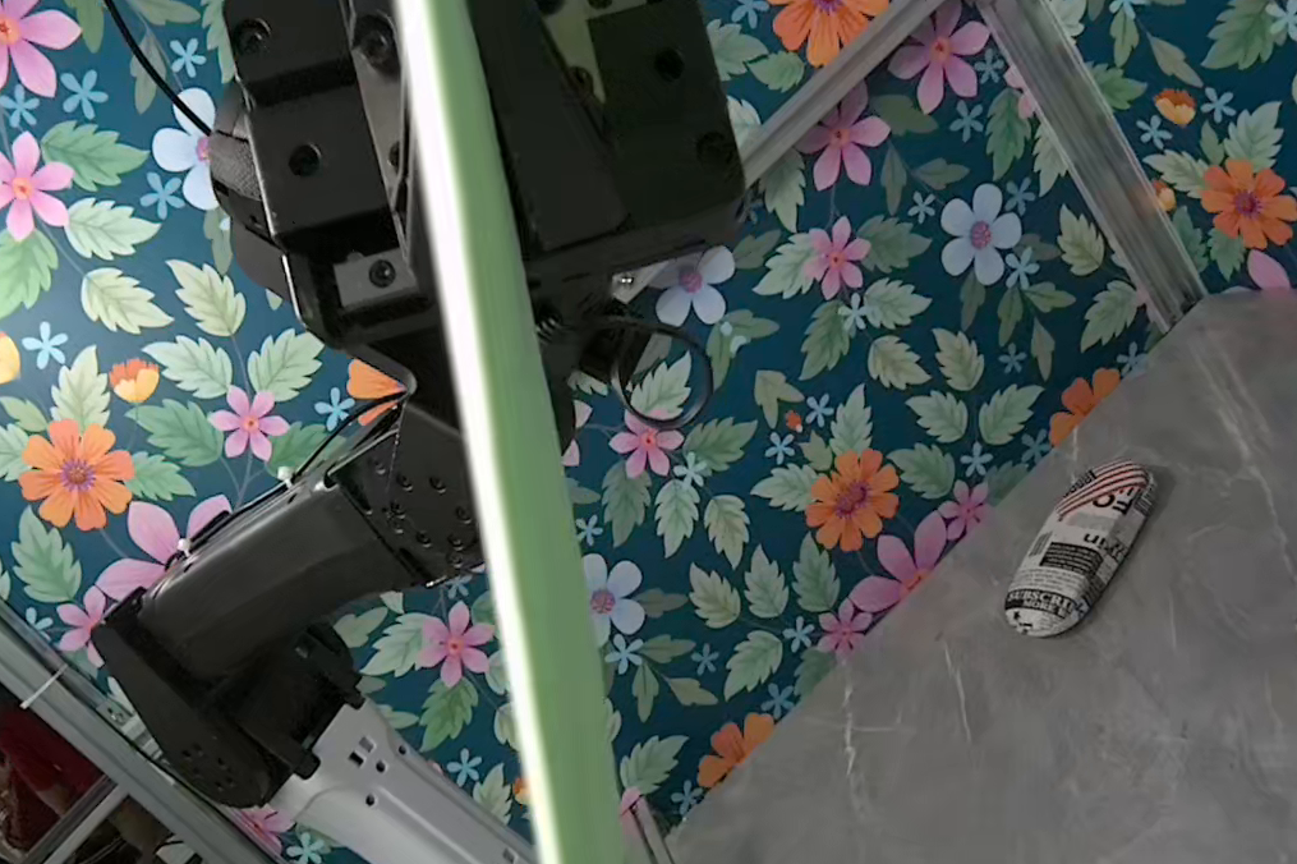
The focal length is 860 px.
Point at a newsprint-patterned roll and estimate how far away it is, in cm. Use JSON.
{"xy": [1080, 546], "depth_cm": 64.7}
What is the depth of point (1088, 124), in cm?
81.2
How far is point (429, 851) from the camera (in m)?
0.491
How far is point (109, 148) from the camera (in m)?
0.701
